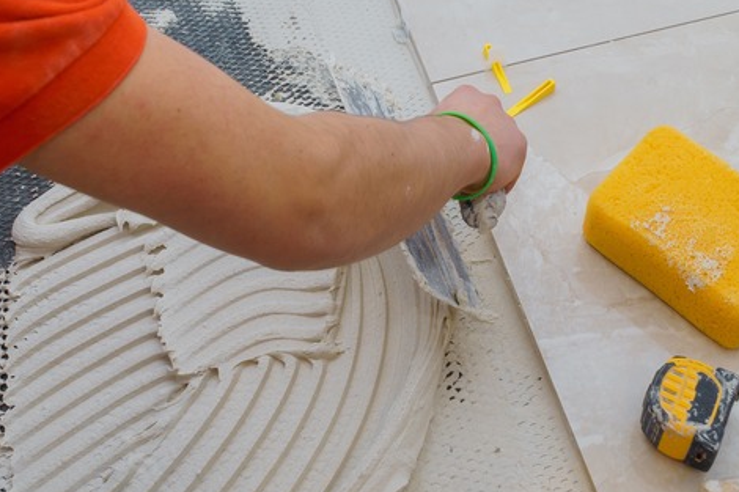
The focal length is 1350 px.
The green bracelet at (489,154) is approximately 6 centimetres in width.
The yellow sponge at (700,234) and the notched trowel at (434,234) sit about 23 centimetres from each other.
